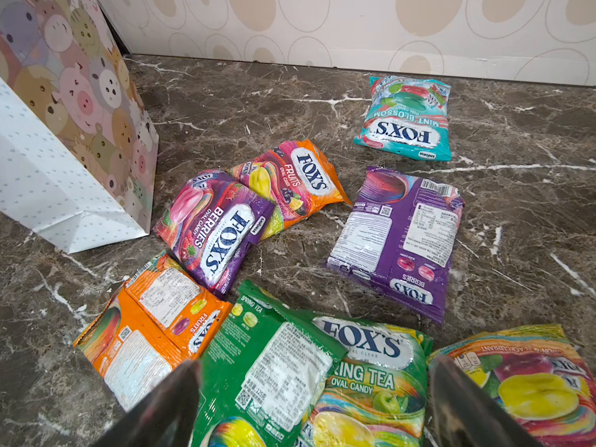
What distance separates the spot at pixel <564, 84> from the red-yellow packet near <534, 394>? about 50.3 centimetres
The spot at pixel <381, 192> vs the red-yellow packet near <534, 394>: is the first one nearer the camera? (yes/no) no
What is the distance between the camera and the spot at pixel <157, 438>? about 7.6 centimetres
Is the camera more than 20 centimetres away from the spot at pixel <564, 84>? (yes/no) yes
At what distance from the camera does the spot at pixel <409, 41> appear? about 48.3 centimetres
